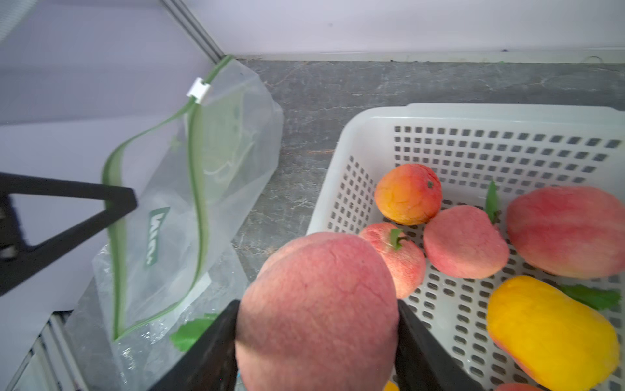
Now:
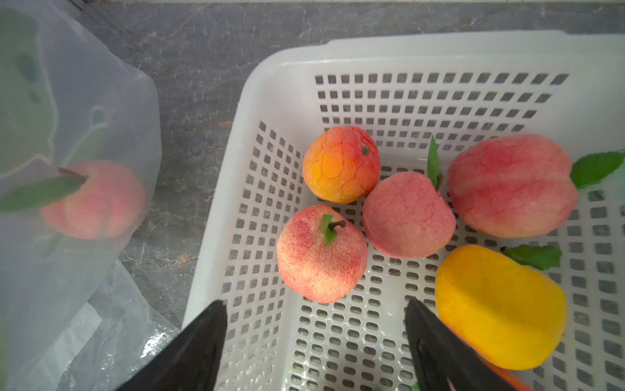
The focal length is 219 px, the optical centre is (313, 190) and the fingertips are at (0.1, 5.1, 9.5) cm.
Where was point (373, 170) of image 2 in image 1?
[435, 201]
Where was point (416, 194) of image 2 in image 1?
[473, 223]
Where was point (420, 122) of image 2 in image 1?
[481, 166]
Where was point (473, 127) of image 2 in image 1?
[533, 175]
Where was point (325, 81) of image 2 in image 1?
[401, 130]
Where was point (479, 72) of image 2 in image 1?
[536, 133]
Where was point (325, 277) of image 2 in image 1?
[390, 276]
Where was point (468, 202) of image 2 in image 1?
[523, 238]
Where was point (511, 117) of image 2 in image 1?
[570, 170]
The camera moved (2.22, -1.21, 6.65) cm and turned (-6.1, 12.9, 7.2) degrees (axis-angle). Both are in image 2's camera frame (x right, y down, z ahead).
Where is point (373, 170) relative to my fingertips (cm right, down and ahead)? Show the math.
Match in image 1: (435, 201)
Lens distortion: small
Without the rotation = (435, 201) rotated by (6.1, -12.9, -7.2) degrees = (376, 167)
Parallax in x = 376 - 373 = 3 px, too small to triangulate
Depth ≈ 18.7 cm
Right of the camera ≈ 5.1 cm
Down from the camera ≈ -1.5 cm
Offset = (right, down, depth) - fingertips = (5.1, -1.5, 18.7) - (0.1, 5.1, 9.5) = (5.0, -6.6, 9.2) cm
Would the fingertips close on that exact spot? no
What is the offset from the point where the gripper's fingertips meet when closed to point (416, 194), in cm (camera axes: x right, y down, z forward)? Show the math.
Match in image 1: (473, 223)
Lens distortion: small, but non-square pixels can throw off triangulation
Depth ≈ 15.6 cm
Right of the camera = (x - centre x) · depth / focal length = (416 - 313) · 15.6 / 219 = 7.3 cm
Down from the camera = (y - centre y) · depth / focal length = (194 - 190) · 15.6 / 219 = 0.3 cm
Offset = (right, down, depth) - fingertips = (7.3, 0.3, 15.6) - (0.1, 5.1, 9.5) = (7.2, -4.8, 6.1) cm
Would the fingertips close on that exact spot? no
